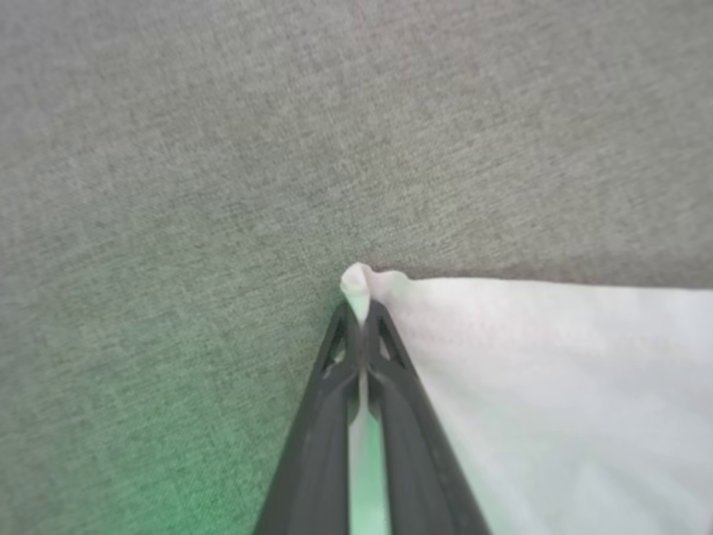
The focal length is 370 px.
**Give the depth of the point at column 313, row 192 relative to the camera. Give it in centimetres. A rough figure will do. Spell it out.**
Ten centimetres

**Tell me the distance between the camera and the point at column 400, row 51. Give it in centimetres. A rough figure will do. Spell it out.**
Ten centimetres

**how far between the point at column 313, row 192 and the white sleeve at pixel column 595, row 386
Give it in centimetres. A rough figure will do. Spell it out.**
Ten centimetres

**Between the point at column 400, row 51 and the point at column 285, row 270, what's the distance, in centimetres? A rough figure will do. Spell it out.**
Seven centimetres

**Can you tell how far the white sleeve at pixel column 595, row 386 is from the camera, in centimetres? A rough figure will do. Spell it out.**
Eleven centimetres

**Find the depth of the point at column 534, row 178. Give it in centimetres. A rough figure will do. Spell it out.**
Eleven centimetres

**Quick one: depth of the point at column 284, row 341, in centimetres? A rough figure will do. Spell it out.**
Ten centimetres

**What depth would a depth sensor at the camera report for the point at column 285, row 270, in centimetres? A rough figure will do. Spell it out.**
Ten centimetres

